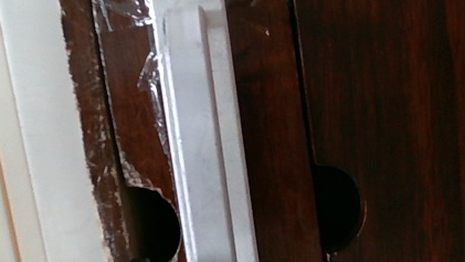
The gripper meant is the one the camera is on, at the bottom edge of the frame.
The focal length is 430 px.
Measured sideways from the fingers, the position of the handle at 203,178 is 1.0 cm left.
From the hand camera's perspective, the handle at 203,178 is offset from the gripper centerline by 3.0 cm up.
